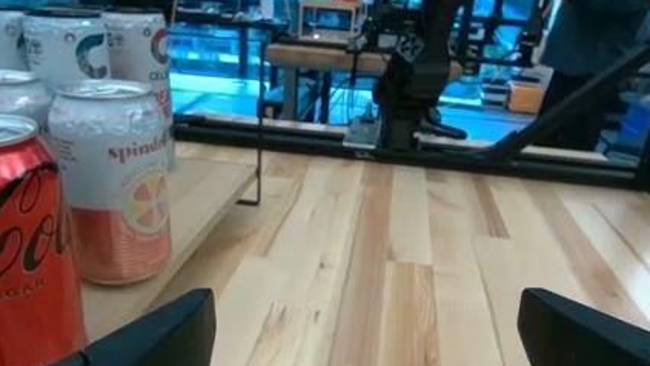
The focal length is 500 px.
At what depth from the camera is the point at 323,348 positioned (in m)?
0.346

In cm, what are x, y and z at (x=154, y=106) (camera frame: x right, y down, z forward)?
(-10.4, -4.6, 30.6)

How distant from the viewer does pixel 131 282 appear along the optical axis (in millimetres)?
320

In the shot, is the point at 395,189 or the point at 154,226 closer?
the point at 154,226

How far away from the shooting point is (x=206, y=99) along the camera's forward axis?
3.781 m

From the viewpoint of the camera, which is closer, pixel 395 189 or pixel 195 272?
pixel 195 272

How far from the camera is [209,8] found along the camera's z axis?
13.084 ft

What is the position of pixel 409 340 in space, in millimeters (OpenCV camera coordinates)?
(63, 117, 362)

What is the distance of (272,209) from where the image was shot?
1.871ft

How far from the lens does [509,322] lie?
0.394m

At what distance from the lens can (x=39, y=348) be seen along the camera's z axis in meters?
0.223

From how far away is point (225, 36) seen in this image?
4245mm

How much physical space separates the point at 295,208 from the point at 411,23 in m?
0.292

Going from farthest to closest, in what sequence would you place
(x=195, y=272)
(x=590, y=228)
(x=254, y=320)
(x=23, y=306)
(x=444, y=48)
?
1. (x=444, y=48)
2. (x=590, y=228)
3. (x=195, y=272)
4. (x=254, y=320)
5. (x=23, y=306)

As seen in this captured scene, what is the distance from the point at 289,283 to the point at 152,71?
227 mm

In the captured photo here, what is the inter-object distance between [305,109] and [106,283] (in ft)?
9.063

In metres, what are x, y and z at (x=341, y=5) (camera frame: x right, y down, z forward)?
(0.090, -0.948, 2.756)

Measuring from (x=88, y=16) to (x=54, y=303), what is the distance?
252 millimetres

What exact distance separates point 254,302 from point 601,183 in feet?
2.002

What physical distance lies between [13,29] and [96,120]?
163mm

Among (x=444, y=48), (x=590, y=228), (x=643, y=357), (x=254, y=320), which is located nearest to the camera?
(x=643, y=357)

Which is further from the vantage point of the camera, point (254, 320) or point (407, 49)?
point (407, 49)

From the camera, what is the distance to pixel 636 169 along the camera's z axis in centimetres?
75.8
